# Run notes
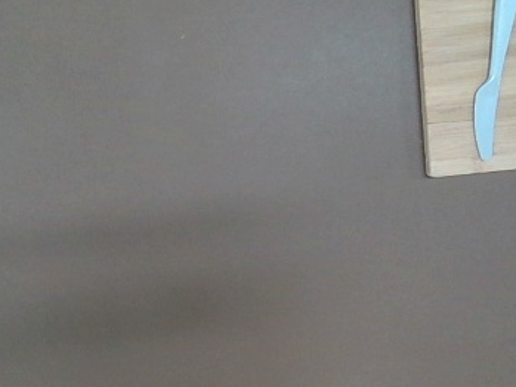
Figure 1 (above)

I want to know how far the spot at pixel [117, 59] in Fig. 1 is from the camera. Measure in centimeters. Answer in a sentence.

That's 60.0 cm.

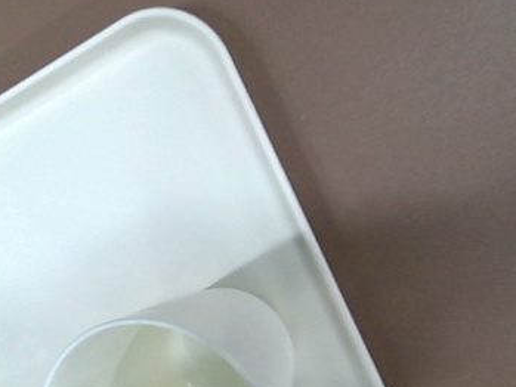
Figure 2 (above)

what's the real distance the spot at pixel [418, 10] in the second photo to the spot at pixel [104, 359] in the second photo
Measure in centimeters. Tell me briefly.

Looks like 17.3 cm.

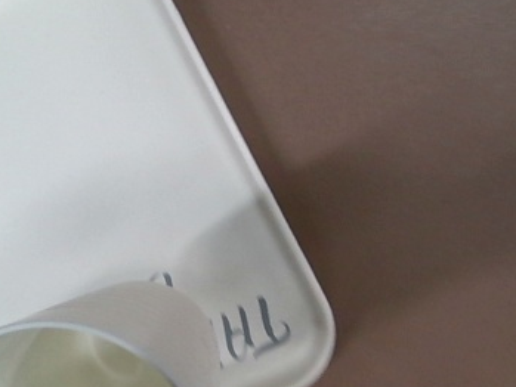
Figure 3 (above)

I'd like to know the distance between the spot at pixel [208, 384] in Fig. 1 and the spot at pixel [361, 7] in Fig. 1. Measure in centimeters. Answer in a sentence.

They're about 43.9 cm apart.

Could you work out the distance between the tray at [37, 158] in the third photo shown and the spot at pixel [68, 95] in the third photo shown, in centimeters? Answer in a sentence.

It comes to 3.2 cm.

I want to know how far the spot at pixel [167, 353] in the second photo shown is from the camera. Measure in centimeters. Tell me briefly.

Depth: 24.1 cm.

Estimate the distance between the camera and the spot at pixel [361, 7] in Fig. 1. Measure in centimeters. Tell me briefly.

About 58.8 cm.

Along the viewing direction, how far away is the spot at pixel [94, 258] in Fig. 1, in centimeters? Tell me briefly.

Roughly 62.4 cm.

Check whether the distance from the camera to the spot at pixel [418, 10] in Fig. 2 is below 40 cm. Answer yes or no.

Yes.

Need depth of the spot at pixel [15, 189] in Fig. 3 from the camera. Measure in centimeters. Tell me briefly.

Maybe 25.7 cm.

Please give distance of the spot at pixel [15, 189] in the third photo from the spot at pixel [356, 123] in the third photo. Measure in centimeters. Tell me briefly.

~15.4 cm

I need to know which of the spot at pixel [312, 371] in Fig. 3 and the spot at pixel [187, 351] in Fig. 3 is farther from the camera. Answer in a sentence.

The spot at pixel [312, 371] in Fig. 3 is further away.

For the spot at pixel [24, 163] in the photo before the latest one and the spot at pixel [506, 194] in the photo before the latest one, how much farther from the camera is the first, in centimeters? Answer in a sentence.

The spot at pixel [24, 163] in the photo before the latest one is farther by 4.0 cm.

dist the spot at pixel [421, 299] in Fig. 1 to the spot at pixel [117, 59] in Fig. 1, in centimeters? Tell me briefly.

Roughly 41.3 cm.

